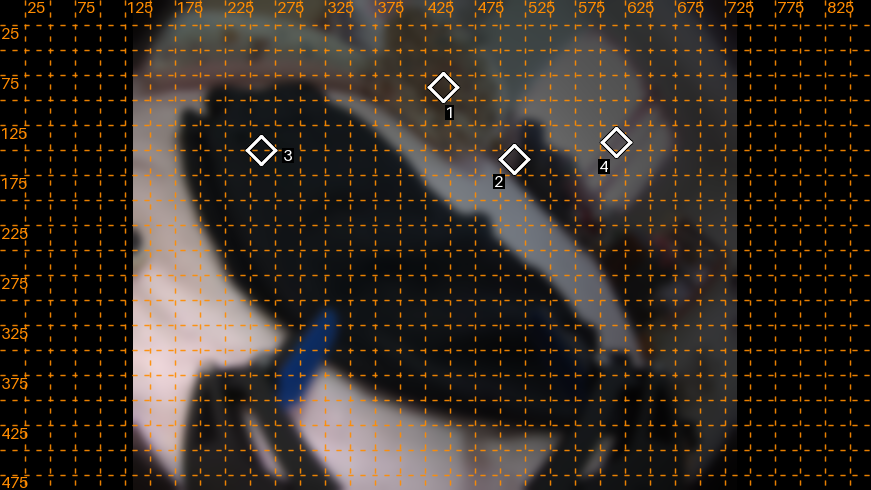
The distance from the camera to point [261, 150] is 0.11m.
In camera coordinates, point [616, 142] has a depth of 1.68m.
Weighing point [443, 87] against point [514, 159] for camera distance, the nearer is point [443, 87].
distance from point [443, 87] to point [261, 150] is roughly 0.58m
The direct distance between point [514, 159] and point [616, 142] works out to 1.20m.
